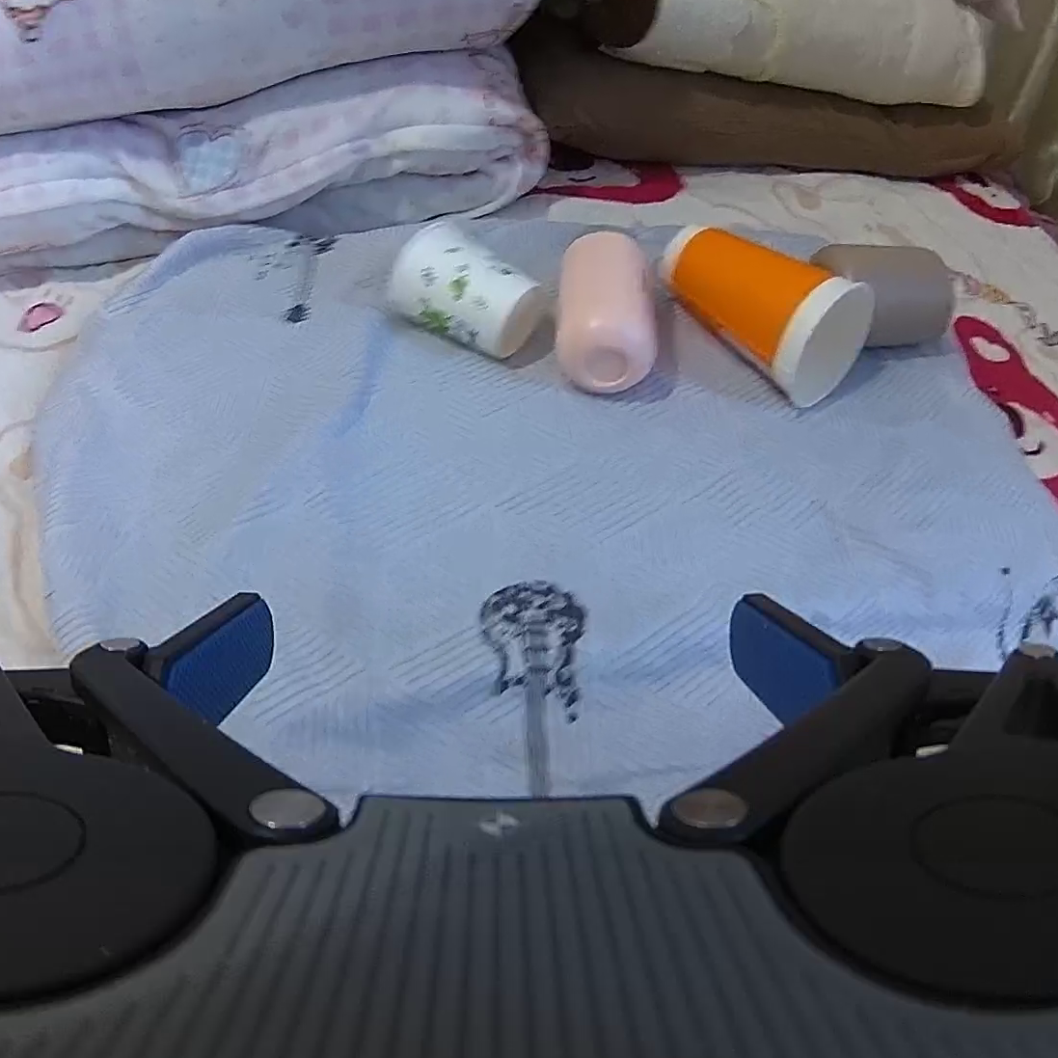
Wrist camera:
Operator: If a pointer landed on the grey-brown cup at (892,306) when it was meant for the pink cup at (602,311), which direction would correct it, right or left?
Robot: left
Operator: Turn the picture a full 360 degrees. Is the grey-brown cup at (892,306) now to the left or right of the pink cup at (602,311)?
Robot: right
